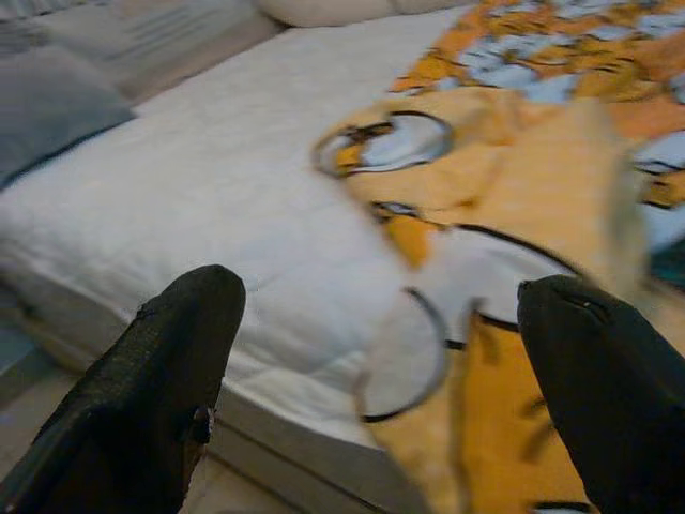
Query: Find the distance between the spot at pixel column 172, row 290 and the spot at pixel column 182, row 453. (in centimetres) Answer in JSON.
Result: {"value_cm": 3.1}
Query: Which has more distance from the camera: the spot at pixel column 298, row 389 or the spot at pixel column 648, row 379? Answer in JSON.
Result: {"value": "spot at pixel column 298, row 389"}
Query: How far does the spot at pixel column 322, row 256 lie from the point of view of this shot? (in centimetres) Answer in JSON.
Result: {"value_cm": 48.4}
Query: Check if the spot at pixel column 128, row 272 is closer to camera than the spot at pixel column 182, row 453. Answer in JSON.
Result: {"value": false}
Query: Which one is closer to the lens, the spot at pixel column 347, row 455 or the spot at pixel column 172, row 290, in this image? Answer in JSON.
Result: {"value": "spot at pixel column 172, row 290"}
